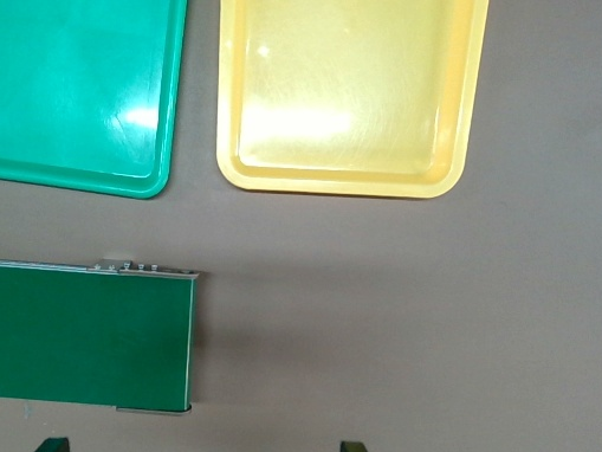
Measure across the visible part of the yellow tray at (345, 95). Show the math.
Physical size ~ 26.5 cm
Edges: (219, 98), (473, 98)
Size in pixels = 473 - 219 = 254 px
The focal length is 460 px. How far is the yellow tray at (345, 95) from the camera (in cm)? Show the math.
Distance from the camera = focal length * physical size / size in pixels = 460 * 26.5 / 254 = 48.0 cm
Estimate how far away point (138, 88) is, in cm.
49.6
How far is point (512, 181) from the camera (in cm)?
51.1
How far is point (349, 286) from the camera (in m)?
0.541
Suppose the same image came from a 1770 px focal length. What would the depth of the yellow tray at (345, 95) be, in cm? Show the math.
Distance from the camera = focal length * physical size / size in pixels = 1770 * 26.5 / 254 = 184.7 cm
